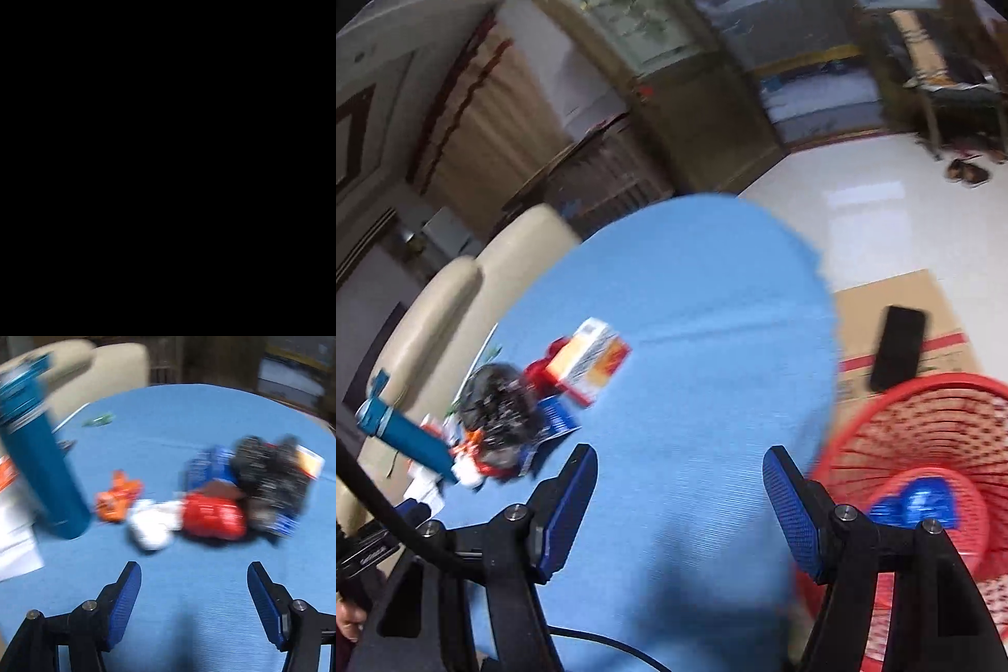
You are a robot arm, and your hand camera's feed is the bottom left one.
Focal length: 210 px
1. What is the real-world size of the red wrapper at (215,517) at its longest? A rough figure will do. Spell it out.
eight centimetres
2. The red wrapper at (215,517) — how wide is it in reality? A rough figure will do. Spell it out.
five centimetres
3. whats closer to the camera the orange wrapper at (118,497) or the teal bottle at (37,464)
the teal bottle
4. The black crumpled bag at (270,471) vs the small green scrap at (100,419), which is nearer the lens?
the black crumpled bag
